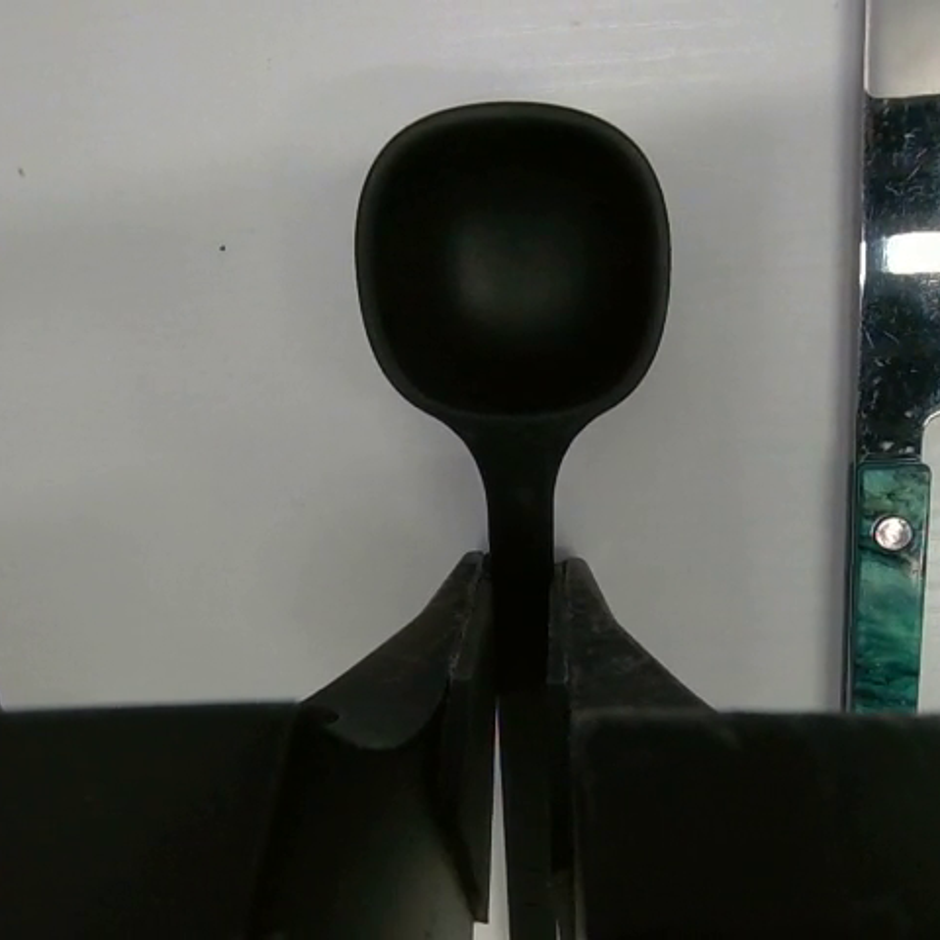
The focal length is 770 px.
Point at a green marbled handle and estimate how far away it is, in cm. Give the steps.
Position in the image: (892, 488)
Edges: (852, 584), (922, 588)
Size in pixels = √((922 − 852)² + (588 − 584)²) = 70 px
Physical size ≈ 1.2 cm
Depth = focal length × physical size / size in pixels = 770 × 1.2 / 70 = 13.2 cm
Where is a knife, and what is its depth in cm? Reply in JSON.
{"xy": [921, 40], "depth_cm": 11.7}
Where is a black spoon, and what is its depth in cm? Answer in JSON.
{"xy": [512, 253], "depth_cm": 11.7}
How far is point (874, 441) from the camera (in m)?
0.133
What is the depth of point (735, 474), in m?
0.140
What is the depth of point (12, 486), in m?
0.160
